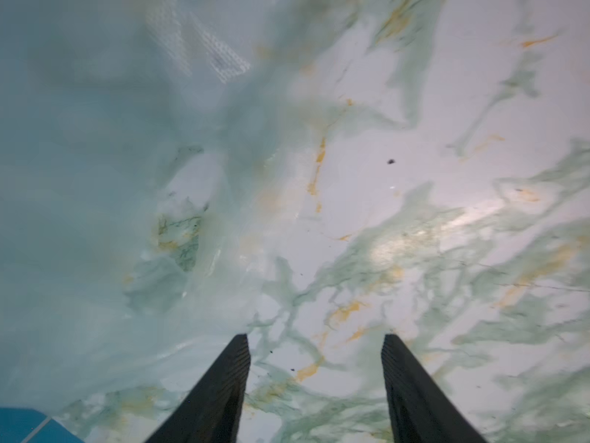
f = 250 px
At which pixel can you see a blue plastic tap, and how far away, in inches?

This photo doesn't show any blue plastic tap.

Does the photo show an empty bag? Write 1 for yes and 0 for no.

1

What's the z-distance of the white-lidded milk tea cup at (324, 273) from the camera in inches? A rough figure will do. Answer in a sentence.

There isn't a white-lidded milk tea cup in this view.

